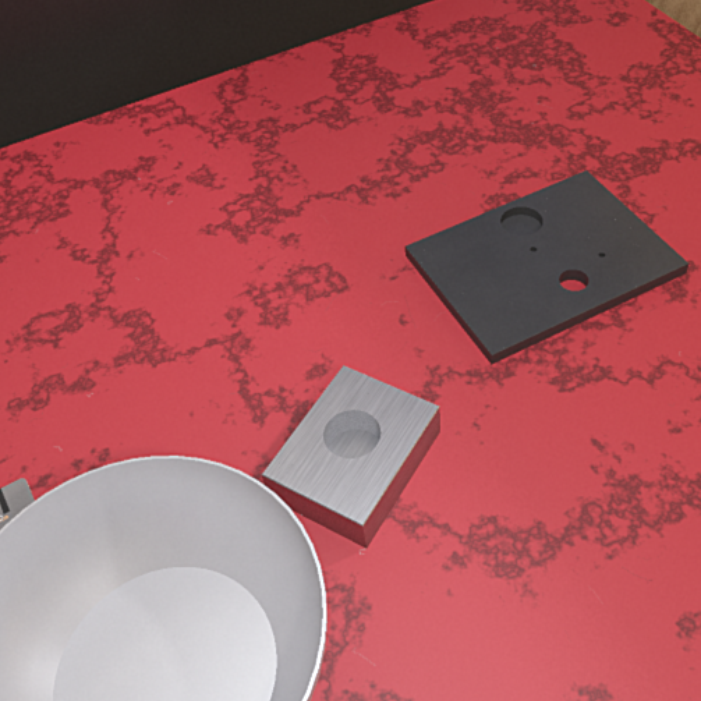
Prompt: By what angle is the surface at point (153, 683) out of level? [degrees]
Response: 0

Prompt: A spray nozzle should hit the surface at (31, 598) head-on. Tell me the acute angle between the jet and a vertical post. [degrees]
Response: 58

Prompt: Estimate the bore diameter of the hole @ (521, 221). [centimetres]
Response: 3

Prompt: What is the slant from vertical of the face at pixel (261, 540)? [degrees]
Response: 31

